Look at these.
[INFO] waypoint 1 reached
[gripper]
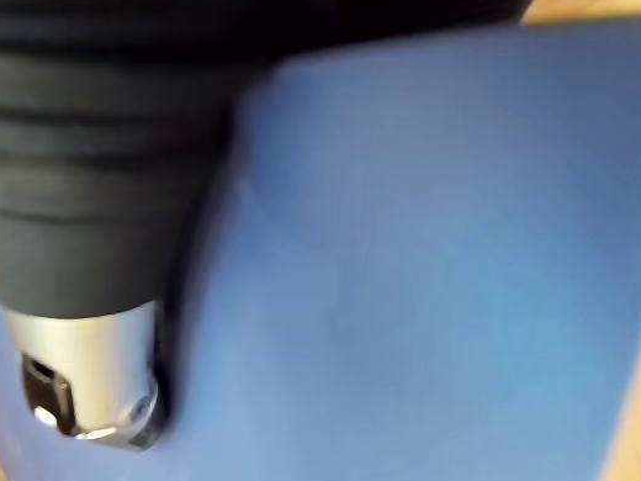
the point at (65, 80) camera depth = 6 cm
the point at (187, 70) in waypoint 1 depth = 7 cm
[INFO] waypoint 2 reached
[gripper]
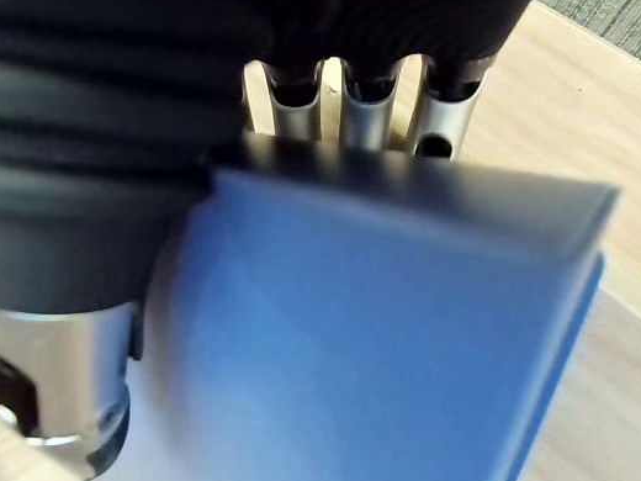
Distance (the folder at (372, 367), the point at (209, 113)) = 5 cm
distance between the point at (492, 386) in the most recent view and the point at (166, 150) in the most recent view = 6 cm
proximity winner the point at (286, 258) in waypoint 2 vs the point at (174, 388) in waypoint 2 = the point at (286, 258) in waypoint 2
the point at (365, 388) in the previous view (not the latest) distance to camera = 8 cm
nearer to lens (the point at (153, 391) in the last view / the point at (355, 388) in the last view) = the point at (355, 388) in the last view
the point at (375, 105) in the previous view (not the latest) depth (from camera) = 7 cm
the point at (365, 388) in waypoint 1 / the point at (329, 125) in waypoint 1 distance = 6 cm
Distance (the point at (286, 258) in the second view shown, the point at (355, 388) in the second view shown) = 3 cm
